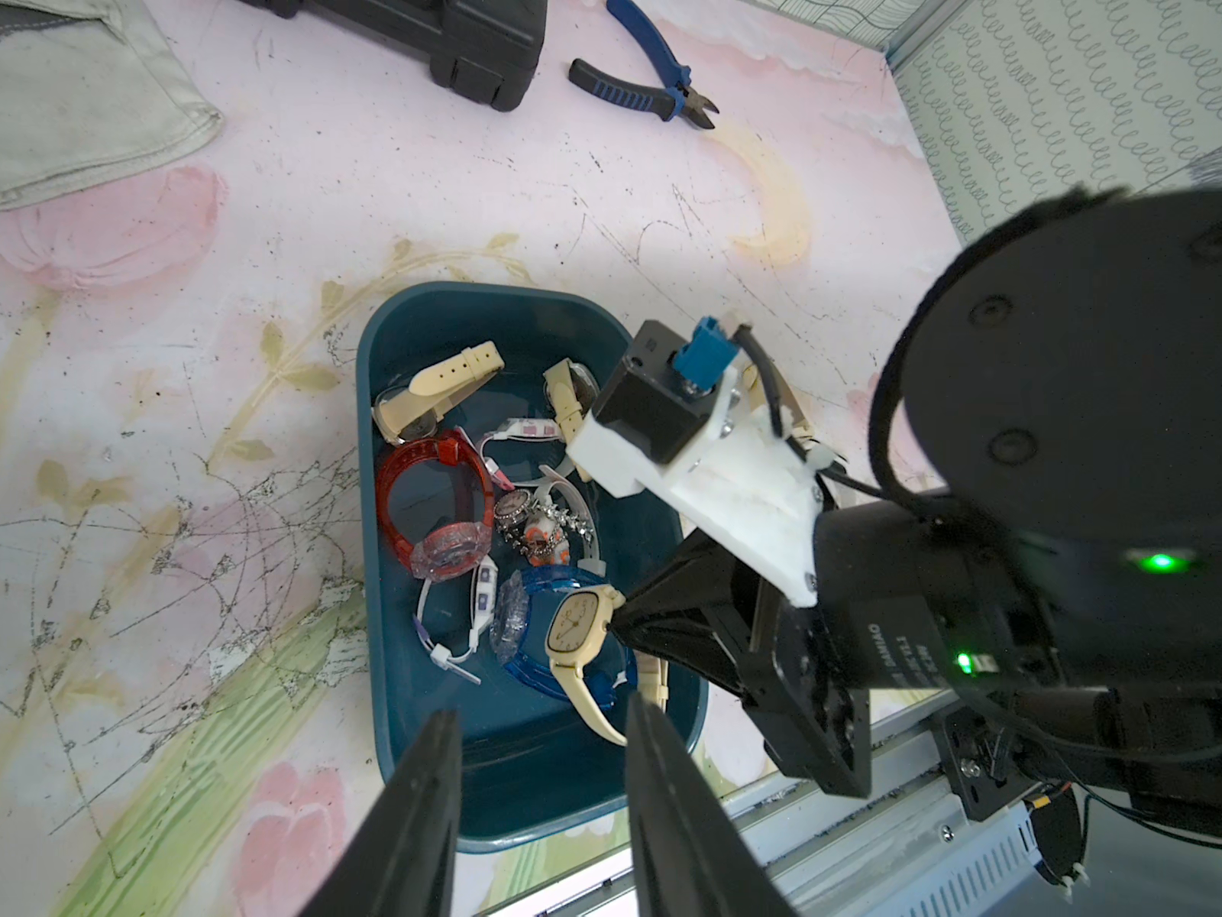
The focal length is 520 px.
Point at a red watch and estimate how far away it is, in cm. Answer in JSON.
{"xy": [445, 555], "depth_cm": 24.8}
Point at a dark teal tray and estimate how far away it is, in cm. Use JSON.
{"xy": [542, 775], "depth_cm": 26.1}
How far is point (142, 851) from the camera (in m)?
0.213
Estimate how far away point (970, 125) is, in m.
0.689
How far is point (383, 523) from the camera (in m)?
0.264
